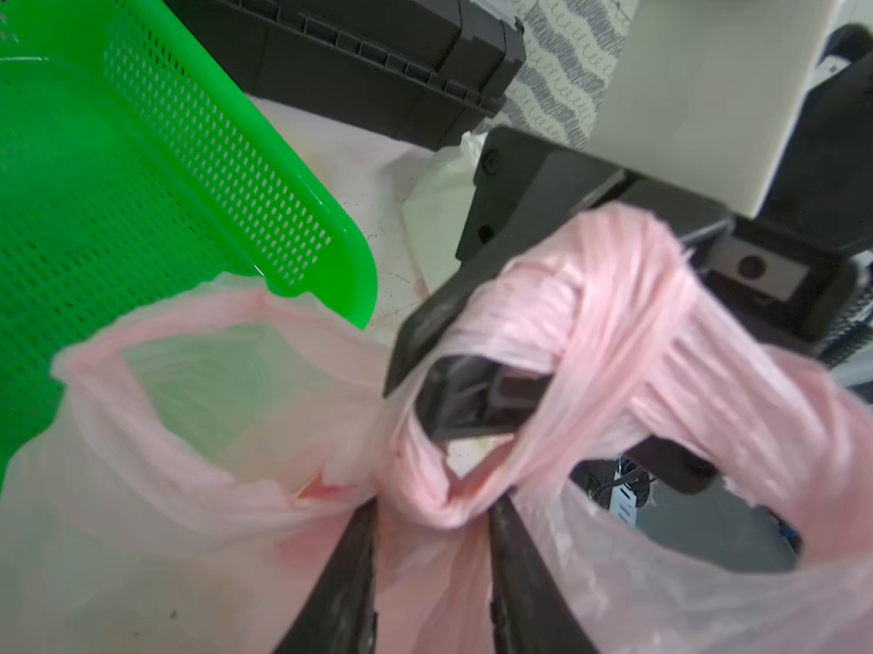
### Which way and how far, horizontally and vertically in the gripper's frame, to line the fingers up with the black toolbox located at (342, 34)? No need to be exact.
93 millimeters left and 124 millimeters up

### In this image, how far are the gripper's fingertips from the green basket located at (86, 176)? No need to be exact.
roughly 372 millimeters

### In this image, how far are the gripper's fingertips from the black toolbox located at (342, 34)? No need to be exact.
roughly 436 millimeters

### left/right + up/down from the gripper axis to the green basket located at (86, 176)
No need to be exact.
272 millimeters left and 23 millimeters up

